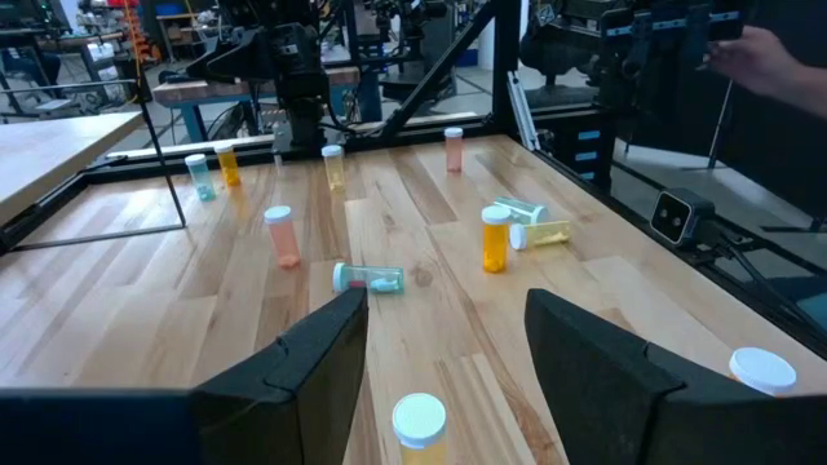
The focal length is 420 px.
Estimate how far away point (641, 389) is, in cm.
6.2
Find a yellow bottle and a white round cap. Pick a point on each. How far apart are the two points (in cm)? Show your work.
Yellow bottle: at (495, 213), depth ≈ 38.2 cm
White round cap: at (420, 417), depth ≈ 20.3 cm
Difference in the image plane ≈ 12.9 cm
Depth difference = 38.2 − 20.3 = 17.9 cm
Total distance = √(difference in the image plane² + depth difference²) = √(12.9² + 17.9²) = 22.1 cm
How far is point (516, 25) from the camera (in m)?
0.693
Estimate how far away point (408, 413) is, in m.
0.206
